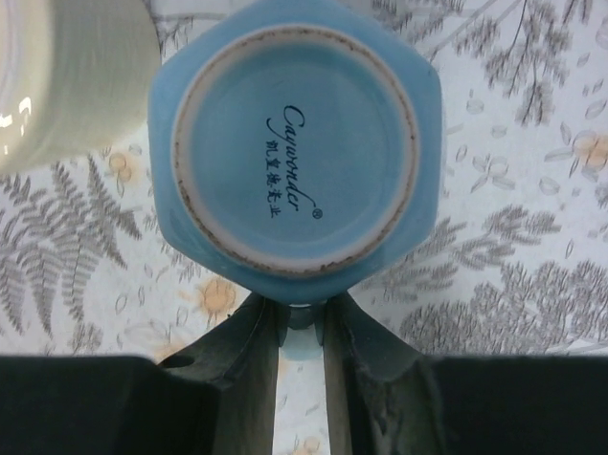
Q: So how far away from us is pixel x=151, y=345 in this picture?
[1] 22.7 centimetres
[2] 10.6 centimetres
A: 1
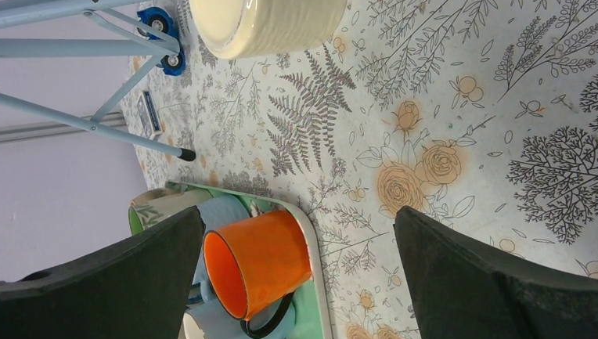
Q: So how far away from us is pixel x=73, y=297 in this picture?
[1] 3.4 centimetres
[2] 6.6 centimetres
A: 2
